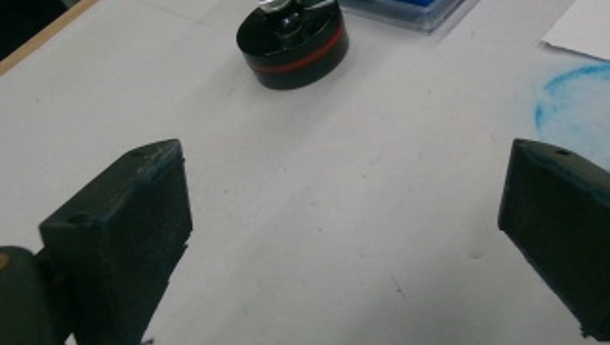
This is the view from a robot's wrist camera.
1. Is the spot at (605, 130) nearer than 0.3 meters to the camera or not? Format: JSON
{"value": true}
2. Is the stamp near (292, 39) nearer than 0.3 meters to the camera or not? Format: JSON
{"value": true}
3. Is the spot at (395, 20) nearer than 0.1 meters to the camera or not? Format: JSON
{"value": false}
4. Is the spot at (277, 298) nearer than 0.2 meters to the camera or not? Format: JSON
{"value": true}
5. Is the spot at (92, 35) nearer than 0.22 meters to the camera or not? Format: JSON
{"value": false}
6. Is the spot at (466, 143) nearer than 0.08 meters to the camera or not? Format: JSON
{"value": false}
